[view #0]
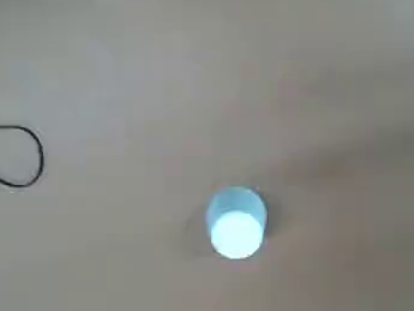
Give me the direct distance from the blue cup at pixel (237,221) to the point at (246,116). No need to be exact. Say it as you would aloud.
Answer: Fourteen centimetres.
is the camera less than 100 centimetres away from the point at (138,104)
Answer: Yes.
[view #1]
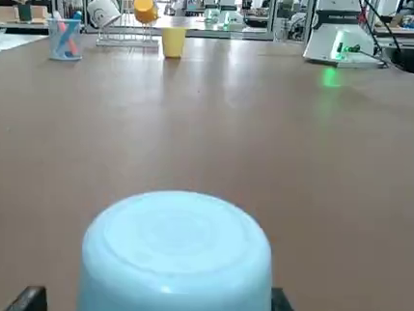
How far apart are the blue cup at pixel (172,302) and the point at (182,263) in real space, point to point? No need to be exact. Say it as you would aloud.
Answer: One centimetre.
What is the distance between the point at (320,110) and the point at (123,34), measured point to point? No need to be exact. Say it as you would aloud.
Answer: One hundred thirteen centimetres.
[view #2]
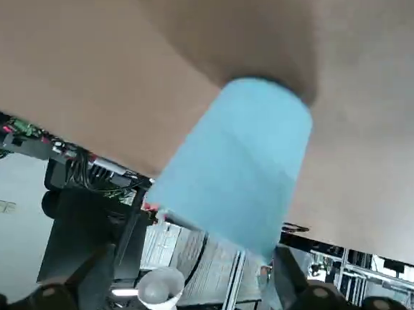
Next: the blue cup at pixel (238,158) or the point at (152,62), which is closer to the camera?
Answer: The blue cup at pixel (238,158).
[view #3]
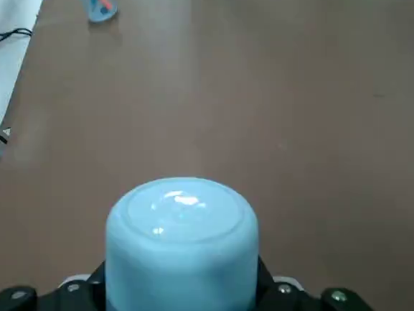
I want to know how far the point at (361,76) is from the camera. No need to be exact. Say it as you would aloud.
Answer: Forty-six centimetres.
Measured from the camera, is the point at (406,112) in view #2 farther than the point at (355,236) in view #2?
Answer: No.
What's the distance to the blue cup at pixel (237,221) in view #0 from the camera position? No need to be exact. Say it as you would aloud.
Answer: Fifty-one centimetres.
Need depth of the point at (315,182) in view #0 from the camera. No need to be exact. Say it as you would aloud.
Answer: Fifty-nine centimetres.
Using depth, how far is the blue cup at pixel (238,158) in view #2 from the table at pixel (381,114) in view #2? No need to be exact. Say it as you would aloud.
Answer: Nine centimetres.
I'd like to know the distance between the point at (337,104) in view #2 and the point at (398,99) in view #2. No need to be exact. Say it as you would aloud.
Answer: Three centimetres.
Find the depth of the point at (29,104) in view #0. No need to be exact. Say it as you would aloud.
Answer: Sixty centimetres.
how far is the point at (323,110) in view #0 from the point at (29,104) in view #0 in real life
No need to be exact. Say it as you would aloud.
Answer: Thirty-seven centimetres.
